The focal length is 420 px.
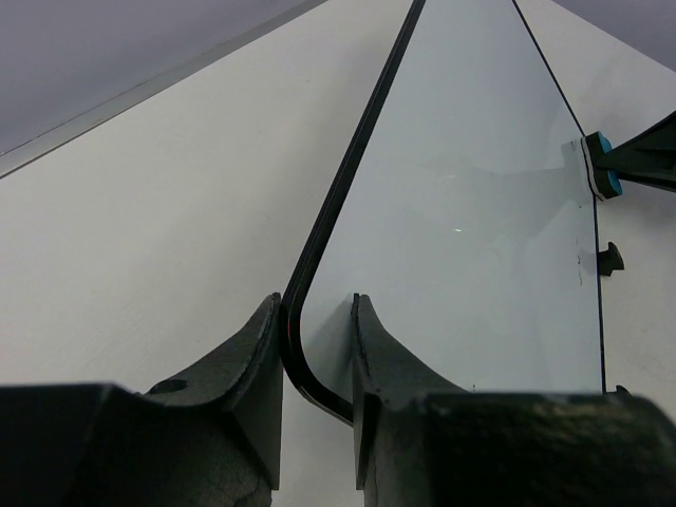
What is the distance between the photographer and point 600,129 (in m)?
0.52

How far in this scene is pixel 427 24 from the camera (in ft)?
0.81

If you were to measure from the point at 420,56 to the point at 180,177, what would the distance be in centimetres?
26.1

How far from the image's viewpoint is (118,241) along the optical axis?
0.36 m

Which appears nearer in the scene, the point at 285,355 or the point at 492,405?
the point at 492,405

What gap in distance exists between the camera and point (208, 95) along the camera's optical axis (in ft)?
1.49

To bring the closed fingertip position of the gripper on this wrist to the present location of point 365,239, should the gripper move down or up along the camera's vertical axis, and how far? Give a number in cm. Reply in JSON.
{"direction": "up", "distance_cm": 2.5}

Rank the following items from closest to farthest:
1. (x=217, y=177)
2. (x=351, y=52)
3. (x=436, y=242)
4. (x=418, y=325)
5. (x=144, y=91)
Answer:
(x=418, y=325)
(x=436, y=242)
(x=217, y=177)
(x=144, y=91)
(x=351, y=52)

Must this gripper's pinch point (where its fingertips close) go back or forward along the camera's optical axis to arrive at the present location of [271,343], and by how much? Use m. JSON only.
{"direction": "back", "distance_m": 0.051}

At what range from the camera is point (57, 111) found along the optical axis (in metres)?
0.41

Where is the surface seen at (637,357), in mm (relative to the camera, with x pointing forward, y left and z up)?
(380, -279, -92)

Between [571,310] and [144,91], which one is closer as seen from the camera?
[571,310]

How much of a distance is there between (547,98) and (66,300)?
46.6cm

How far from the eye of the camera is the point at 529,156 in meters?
0.33

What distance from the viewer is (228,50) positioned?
0.50m

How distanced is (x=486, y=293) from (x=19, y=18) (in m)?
0.43

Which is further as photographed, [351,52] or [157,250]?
[351,52]

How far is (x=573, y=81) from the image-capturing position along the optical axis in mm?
560

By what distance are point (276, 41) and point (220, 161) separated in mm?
200

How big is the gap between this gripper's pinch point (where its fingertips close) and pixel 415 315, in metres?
0.06

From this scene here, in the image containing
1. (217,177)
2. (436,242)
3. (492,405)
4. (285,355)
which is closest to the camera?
(492,405)

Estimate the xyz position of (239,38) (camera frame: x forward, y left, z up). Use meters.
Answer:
(0.511, 0.120, 0.272)

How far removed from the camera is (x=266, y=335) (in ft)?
0.35

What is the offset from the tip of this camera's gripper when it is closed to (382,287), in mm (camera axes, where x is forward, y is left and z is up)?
(21, -24, 5)

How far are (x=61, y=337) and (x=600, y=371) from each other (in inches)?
17.83

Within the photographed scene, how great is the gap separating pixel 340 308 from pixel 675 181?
41.6 centimetres

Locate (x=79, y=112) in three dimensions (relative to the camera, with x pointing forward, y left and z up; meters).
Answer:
(0.427, 0.266, 0.151)
